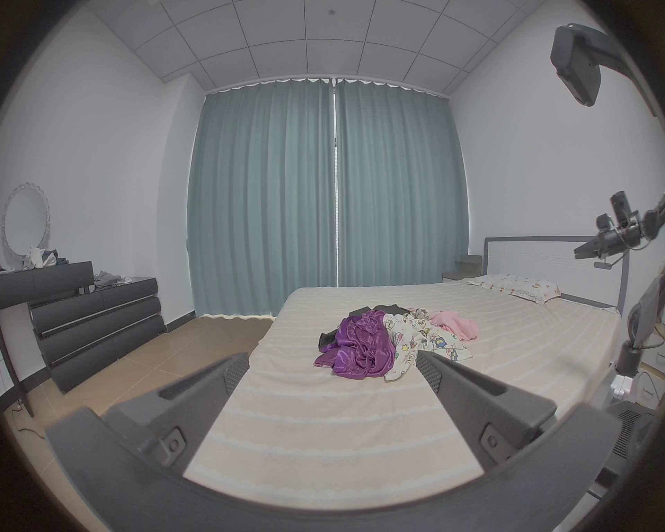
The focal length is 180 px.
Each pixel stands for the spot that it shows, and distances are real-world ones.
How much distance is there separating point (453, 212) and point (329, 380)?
7.359 feet

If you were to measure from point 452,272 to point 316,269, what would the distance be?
1.62 meters

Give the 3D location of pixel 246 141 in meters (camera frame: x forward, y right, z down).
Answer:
(1.628, -0.935, -1.378)

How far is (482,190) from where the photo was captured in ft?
5.04

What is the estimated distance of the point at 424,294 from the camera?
1.19m

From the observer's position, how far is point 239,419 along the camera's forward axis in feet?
0.88

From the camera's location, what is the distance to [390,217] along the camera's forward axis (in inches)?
70.98

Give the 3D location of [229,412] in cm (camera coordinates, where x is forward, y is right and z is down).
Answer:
(28.1, -21.5, 31.2)

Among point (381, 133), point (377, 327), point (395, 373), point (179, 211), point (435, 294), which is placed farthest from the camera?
point (381, 133)

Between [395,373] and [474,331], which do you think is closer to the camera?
[395,373]

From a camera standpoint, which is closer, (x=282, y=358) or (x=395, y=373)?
(x=395, y=373)

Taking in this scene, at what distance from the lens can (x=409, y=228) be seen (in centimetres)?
182.7

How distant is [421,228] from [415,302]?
1.12m

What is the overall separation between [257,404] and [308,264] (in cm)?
151.6

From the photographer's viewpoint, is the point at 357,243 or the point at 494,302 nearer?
the point at 494,302

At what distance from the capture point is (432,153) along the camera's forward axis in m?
1.74

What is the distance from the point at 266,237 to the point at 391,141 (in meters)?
1.74

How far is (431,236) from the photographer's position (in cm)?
184.8

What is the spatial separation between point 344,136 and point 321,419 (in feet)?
7.24

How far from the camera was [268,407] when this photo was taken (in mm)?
315

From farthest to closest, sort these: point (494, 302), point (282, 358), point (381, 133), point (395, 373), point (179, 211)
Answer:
point (381, 133), point (179, 211), point (494, 302), point (282, 358), point (395, 373)

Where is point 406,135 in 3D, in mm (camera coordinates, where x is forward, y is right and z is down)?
(1704, 873, -1512)

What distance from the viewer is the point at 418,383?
14.67 inches
